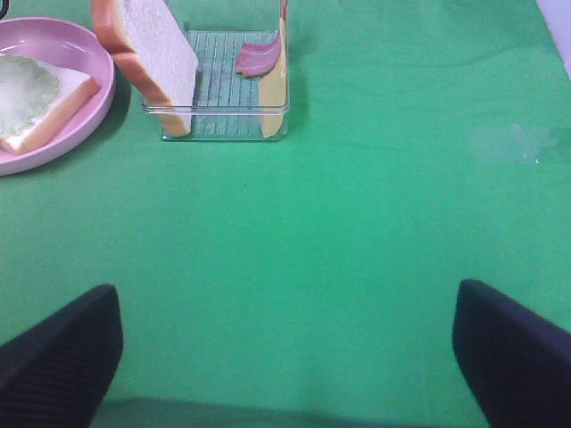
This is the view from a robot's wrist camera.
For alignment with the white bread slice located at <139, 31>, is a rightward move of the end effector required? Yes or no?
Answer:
no
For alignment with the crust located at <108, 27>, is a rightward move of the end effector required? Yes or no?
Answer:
no
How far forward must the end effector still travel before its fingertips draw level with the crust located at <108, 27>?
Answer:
261 mm
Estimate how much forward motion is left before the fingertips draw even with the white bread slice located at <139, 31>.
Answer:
288 mm
